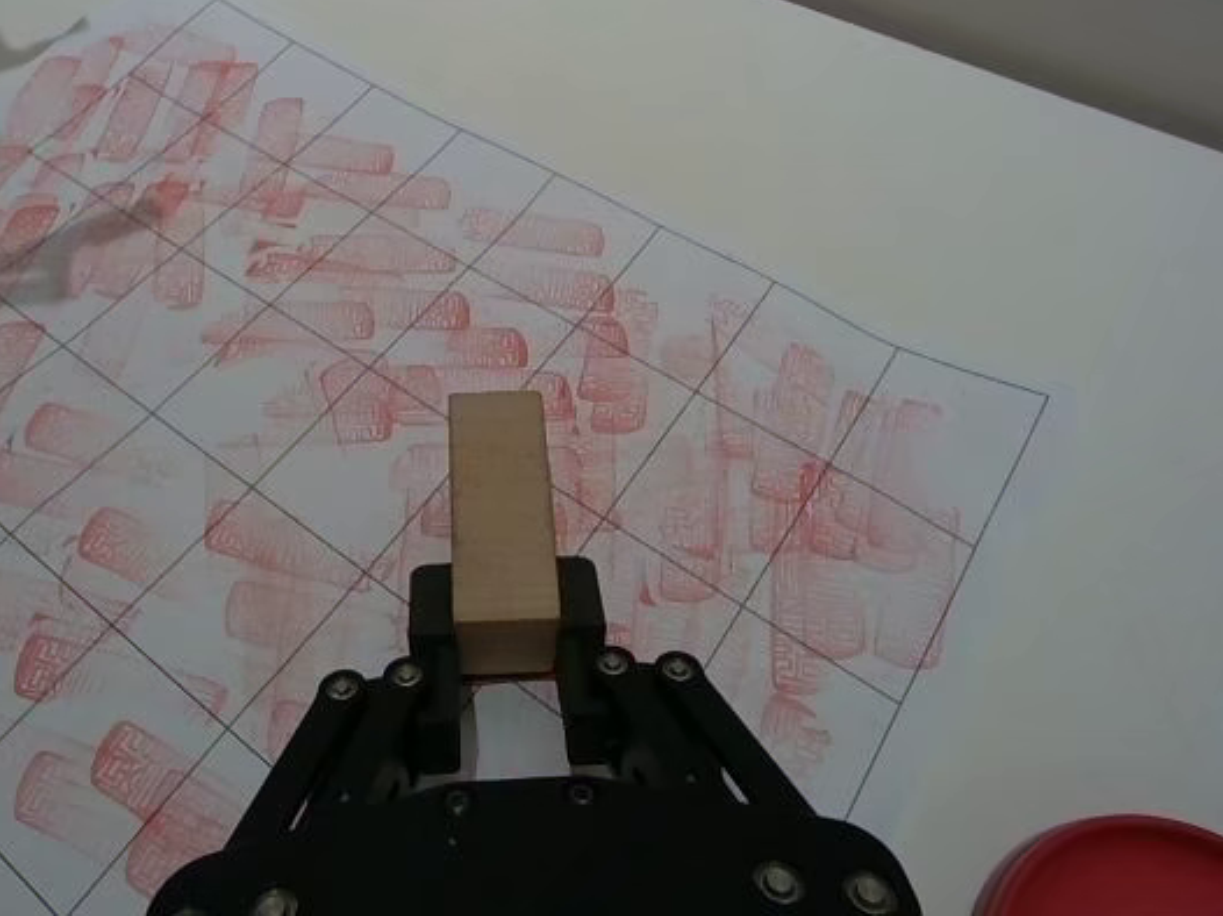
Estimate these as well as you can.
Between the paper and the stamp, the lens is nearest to the stamp.
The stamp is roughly 19 mm across.
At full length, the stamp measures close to 54 mm.
